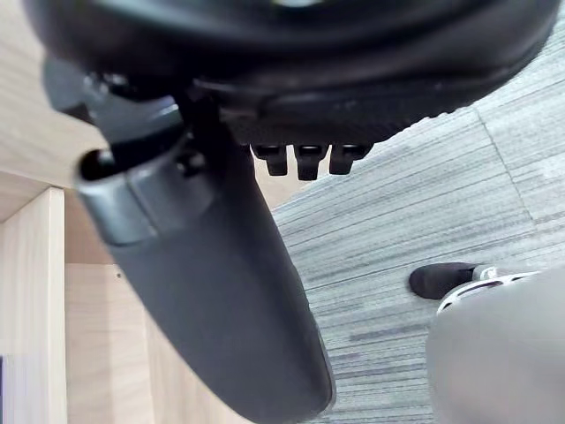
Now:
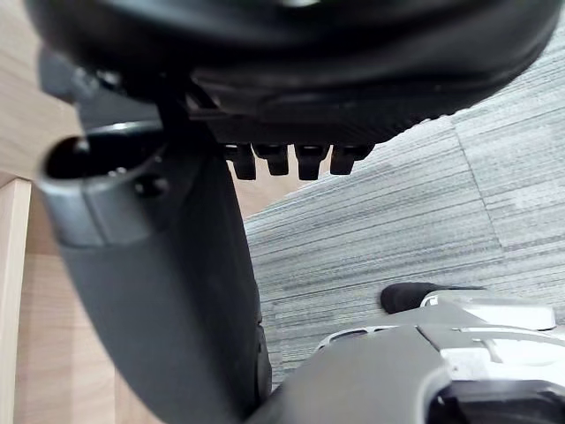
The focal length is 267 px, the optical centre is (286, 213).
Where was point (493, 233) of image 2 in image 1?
[523, 206]
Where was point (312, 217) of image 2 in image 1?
[331, 207]
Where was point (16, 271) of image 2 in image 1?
[57, 276]
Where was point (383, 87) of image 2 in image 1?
on the gripper
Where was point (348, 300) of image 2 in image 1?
[375, 287]
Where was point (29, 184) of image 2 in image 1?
[62, 192]
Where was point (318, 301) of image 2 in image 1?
[345, 290]
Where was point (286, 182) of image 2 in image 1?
hidden
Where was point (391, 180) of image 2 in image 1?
[410, 162]
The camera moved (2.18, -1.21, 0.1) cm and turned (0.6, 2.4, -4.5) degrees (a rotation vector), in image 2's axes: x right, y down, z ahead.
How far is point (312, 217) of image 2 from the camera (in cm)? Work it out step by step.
In image 1: (331, 207)
Lens distortion: small
Without the rotation = (331, 207) rotated by (-0.6, -2.4, 4.5) degrees = (320, 213)
Shift in x = 320 − 312 = 8 px, too small to triangulate
Depth by eye ≈ 67.1 cm
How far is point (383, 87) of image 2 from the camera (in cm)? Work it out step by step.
In image 1: it moves with the camera, so can't triangulate
Depth by eye ≈ 4.9 cm
